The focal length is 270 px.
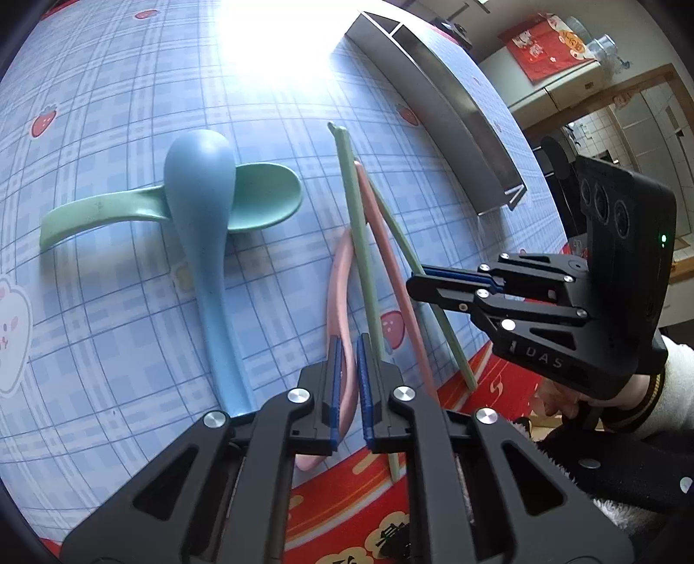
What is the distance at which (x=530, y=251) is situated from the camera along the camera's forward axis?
1.055 feet

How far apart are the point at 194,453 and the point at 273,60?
0.256 metres

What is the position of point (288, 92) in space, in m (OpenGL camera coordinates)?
(-0.044, 0.140, -0.162)

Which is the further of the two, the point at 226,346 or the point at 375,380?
the point at 226,346

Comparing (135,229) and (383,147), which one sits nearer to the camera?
(135,229)

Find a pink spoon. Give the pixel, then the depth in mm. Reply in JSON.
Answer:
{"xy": [341, 299], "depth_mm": 140}

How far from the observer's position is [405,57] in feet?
0.643

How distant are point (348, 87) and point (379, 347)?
0.712 ft

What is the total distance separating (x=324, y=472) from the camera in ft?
0.408

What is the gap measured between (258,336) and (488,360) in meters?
0.205

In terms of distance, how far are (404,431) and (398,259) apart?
5.05 inches

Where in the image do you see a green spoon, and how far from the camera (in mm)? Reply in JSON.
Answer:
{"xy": [264, 198], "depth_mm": 123}

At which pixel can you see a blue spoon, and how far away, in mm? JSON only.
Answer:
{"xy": [198, 242], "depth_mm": 101}

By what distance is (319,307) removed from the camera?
5.68 inches

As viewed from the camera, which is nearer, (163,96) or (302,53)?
(163,96)

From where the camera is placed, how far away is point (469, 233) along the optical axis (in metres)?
0.236

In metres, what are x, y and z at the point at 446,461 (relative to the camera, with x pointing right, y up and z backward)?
(0.024, -0.044, -0.050)

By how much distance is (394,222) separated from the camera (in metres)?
0.161

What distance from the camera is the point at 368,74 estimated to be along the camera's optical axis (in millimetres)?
217

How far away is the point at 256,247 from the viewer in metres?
0.133
